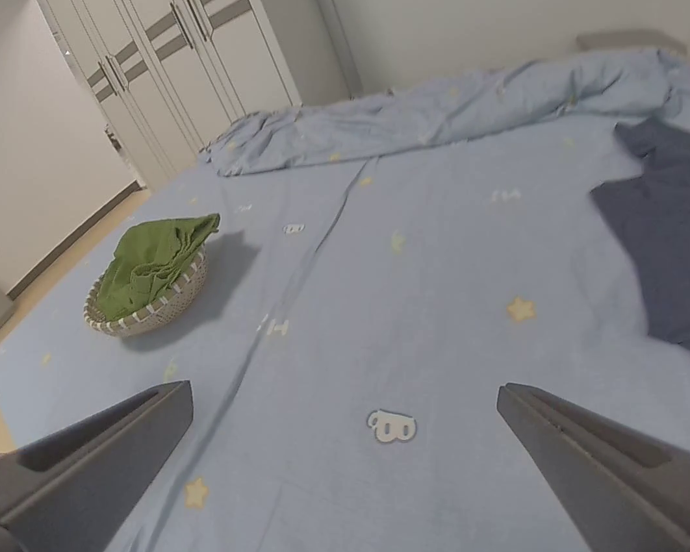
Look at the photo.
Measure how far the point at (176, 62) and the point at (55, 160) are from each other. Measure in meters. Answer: Approximately 2.384 m.
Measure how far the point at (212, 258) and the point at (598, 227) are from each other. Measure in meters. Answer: Approximately 0.704 m.
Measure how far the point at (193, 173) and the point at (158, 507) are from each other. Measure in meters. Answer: Approximately 1.228 m.
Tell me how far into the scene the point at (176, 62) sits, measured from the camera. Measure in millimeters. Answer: The camera is 1369 mm from the point at (176, 62).
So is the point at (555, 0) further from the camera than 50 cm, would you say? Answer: yes
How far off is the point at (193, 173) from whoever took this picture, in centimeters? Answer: Around 125.7 cm.
